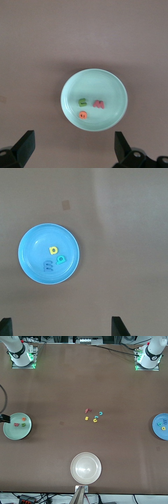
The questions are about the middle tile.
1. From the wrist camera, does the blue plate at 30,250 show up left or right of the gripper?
left
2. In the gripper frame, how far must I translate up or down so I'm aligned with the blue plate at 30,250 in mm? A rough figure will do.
49 mm up
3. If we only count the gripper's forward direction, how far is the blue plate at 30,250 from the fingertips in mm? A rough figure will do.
399 mm
